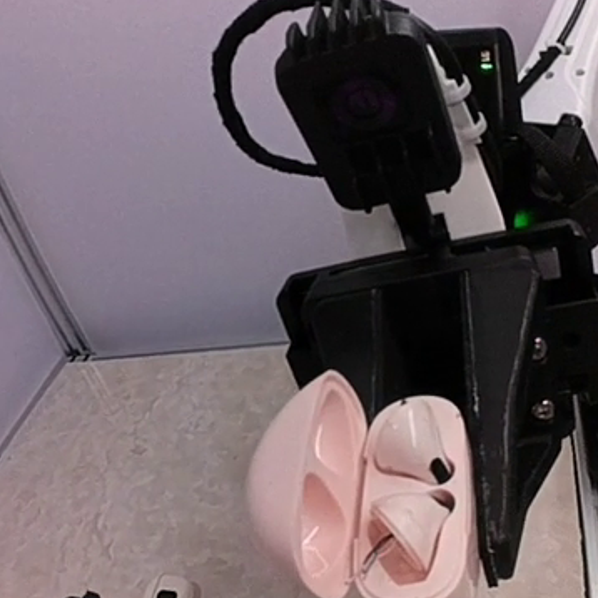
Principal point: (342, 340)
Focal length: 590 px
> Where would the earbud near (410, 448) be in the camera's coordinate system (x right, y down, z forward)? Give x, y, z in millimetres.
13, 20, 110
